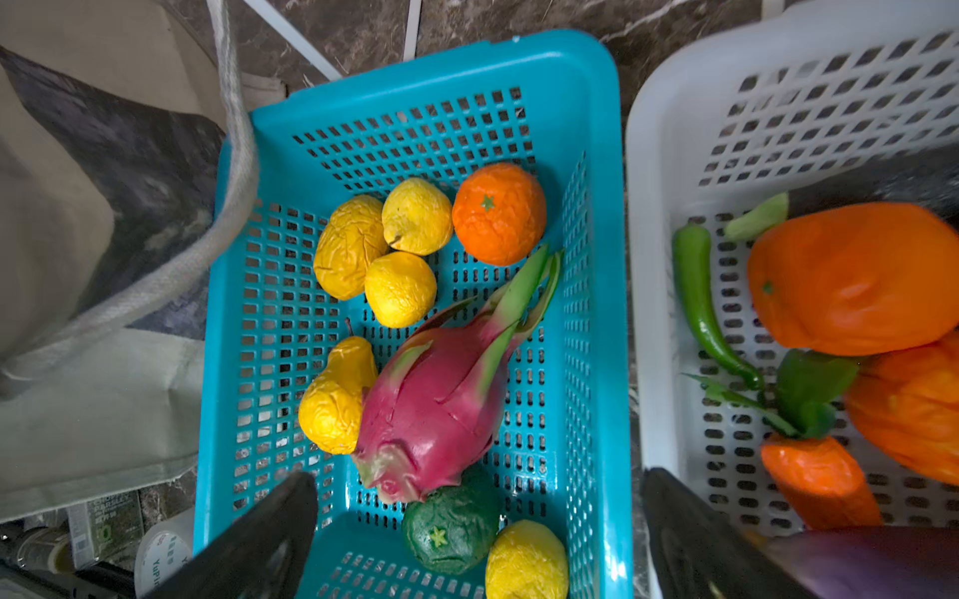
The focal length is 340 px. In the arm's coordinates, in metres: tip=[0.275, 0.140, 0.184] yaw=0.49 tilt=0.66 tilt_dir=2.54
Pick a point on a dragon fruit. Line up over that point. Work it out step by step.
Dragon fruit: at (431, 421)
Going straight down, the gripper lands at: (551, 391)
Error right in the image: about -0.056 m
Error up in the image: about -0.005 m
Image right, in the arm's axes = (cos(yaw), sin(yaw)) = (cos(0.49), sin(0.49)) = (0.882, 0.471)
Image up, in the arm's axes = (-sin(yaw), cos(yaw)) = (-0.471, 0.882)
Move = error right * image right + error up * image up = -0.056 * (0.882, 0.471) + (-0.005) * (-0.471, 0.882) = (-0.047, -0.031) m
Target = tip + move = (0.275, 0.140) + (-0.047, -0.031) = (0.228, 0.109) m
Distance to move = sqrt((-0.047)^2 + (-0.031)^2) = 0.056 m
Lined up already (within 0.02 m)? 0.056 >= 0.02, so no
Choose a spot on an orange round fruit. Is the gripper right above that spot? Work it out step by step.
Orange round fruit: at (501, 200)
Going straight down, the gripper lands at: (551, 391)
Error right in the image: about -0.021 m
Error up in the image: about 0.121 m
Image right, in the arm's axes = (cos(yaw), sin(yaw)) = (cos(0.49), sin(0.49)) = (0.882, 0.471)
Image up, in the arm's axes = (-sin(yaw), cos(yaw)) = (-0.471, 0.882)
Move = error right * image right + error up * image up = -0.021 * (0.882, 0.471) + 0.121 * (-0.471, 0.882) = (-0.076, 0.097) m
Target = tip + move = (0.275, 0.140) + (-0.076, 0.097) = (0.199, 0.237) m
Distance to move = sqrt((-0.076)^2 + 0.097^2) = 0.123 m
Lined up (within 0.02 m)? 0.123 >= 0.02, so no
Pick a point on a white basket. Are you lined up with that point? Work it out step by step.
White basket: at (807, 94)
Going straight down, the gripper lands at: (551, 391)
Error right in the image: about 0.131 m
Error up in the image: about 0.144 m
Image right, in the arm's axes = (cos(yaw), sin(yaw)) = (cos(0.49), sin(0.49)) = (0.882, 0.471)
Image up, in the arm's axes = (-sin(yaw), cos(yaw)) = (-0.471, 0.882)
Move = error right * image right + error up * image up = 0.131 * (0.882, 0.471) + 0.144 * (-0.471, 0.882) = (0.048, 0.189) m
Target = tip + move = (0.275, 0.140) + (0.048, 0.189) = (0.323, 0.329) m
Distance to move = sqrt(0.048^2 + 0.189^2) = 0.195 m
Lined up (within 0.02 m)? 0.195 >= 0.02, so no
